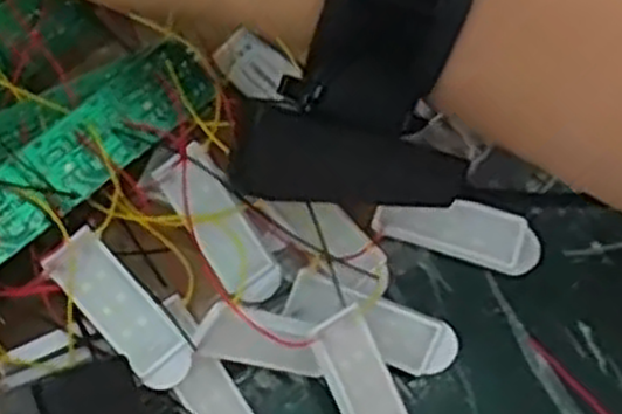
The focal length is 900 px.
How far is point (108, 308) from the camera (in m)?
0.29
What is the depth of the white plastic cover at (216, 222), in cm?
31.1
